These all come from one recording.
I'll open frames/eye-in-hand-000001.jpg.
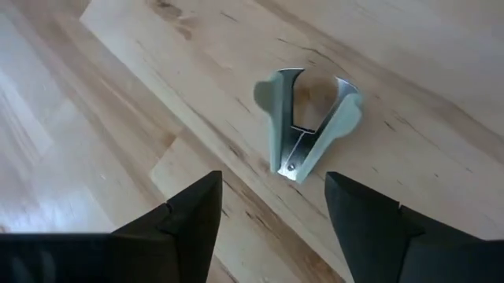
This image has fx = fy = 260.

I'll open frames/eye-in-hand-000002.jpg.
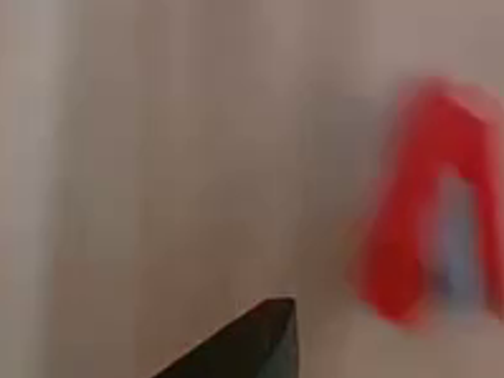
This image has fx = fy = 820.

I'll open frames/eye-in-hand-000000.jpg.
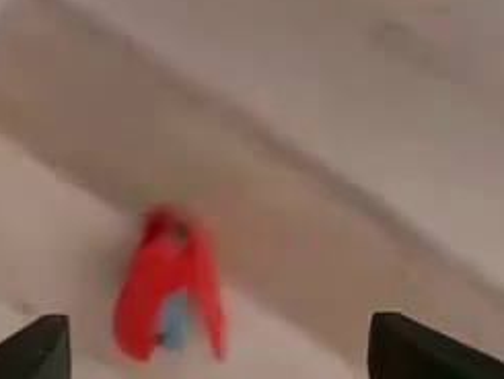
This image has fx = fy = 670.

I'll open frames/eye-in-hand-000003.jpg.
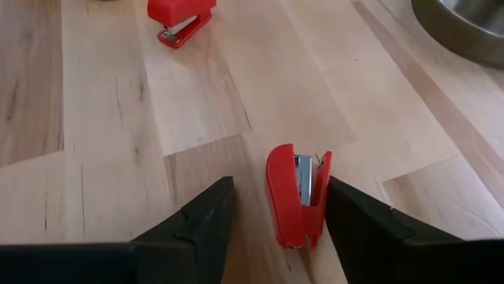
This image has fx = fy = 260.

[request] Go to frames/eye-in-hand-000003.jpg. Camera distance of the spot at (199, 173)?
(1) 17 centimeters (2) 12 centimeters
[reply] (2) 12 centimeters
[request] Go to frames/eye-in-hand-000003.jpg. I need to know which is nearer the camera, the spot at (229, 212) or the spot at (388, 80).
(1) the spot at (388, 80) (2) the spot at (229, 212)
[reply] (2) the spot at (229, 212)
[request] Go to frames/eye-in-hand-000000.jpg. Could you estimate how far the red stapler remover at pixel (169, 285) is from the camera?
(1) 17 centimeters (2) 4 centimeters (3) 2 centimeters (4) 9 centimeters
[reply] (1) 17 centimeters
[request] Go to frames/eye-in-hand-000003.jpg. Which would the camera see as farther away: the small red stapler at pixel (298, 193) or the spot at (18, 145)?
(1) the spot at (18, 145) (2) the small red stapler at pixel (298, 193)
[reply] (1) the spot at (18, 145)
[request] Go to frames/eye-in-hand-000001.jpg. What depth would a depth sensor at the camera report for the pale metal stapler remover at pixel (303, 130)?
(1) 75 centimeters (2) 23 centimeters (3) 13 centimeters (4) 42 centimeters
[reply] (3) 13 centimeters
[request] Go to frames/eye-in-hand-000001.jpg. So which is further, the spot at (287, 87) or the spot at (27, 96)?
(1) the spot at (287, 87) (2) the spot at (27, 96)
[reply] (2) the spot at (27, 96)
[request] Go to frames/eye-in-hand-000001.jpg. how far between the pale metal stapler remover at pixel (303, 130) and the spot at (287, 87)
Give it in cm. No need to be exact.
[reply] 2 centimeters.
